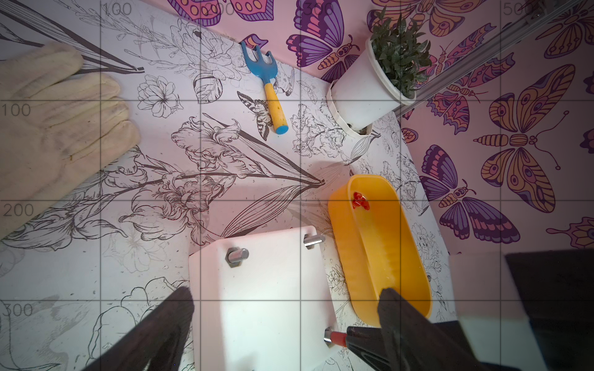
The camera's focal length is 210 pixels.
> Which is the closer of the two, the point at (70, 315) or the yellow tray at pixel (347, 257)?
the point at (70, 315)
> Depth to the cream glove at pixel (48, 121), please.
20.8 centimetres
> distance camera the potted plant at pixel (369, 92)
45.3 centimetres
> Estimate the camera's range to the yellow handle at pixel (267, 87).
40.7 centimetres
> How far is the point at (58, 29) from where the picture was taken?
24.9 centimetres
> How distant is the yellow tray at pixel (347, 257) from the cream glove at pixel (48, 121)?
41.1 centimetres
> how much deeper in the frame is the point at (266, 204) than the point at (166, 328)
25.3 centimetres
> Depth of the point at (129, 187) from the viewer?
23.5 centimetres
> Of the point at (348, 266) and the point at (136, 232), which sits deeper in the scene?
the point at (348, 266)
